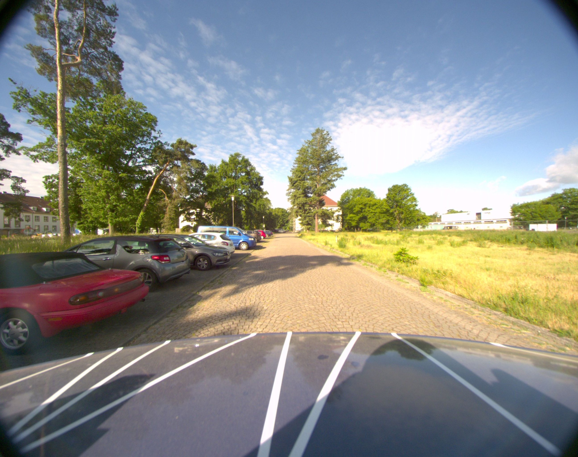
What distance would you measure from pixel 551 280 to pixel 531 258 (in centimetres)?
608

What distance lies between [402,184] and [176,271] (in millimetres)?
51288

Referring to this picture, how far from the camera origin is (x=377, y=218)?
57.5 m

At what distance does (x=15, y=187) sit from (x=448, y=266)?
59.3m

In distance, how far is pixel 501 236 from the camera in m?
16.0

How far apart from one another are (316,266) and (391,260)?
324cm

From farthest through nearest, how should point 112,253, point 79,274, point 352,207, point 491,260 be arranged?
point 352,207
point 491,260
point 112,253
point 79,274

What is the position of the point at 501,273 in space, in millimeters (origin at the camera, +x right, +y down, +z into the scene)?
(7352, 1495, 7048)

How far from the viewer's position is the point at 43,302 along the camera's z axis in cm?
270

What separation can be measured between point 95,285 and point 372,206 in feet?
201

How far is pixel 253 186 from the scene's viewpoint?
69.9 metres

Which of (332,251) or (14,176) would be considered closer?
(332,251)

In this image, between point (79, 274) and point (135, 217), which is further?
point (135, 217)

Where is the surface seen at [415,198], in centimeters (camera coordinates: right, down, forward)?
(2753, -704, 4474)

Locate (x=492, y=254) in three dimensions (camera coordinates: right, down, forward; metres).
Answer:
(11.65, 1.33, 11.70)

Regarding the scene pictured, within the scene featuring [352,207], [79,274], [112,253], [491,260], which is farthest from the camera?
[352,207]

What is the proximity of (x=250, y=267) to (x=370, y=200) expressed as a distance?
58.7m

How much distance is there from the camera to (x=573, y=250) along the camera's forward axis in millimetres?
11262

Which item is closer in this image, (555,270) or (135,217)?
(555,270)

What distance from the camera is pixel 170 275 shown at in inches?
217

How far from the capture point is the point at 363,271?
8.41 meters

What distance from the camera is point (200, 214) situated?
5465cm

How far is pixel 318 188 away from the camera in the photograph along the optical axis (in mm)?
52461
